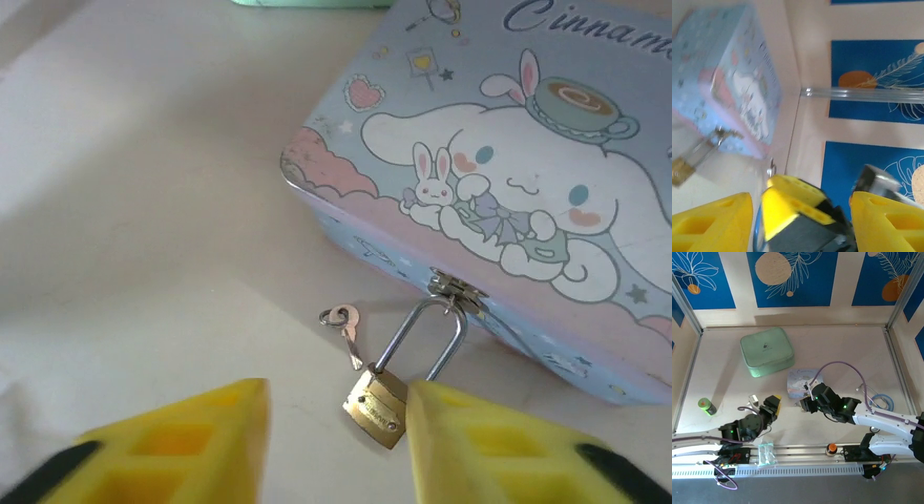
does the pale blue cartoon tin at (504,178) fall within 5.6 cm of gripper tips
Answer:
no
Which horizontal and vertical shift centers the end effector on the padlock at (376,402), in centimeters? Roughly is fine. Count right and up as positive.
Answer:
(+2, -7)
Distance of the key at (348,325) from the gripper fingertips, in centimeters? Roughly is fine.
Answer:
12
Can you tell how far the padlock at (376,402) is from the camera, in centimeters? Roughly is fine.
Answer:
18
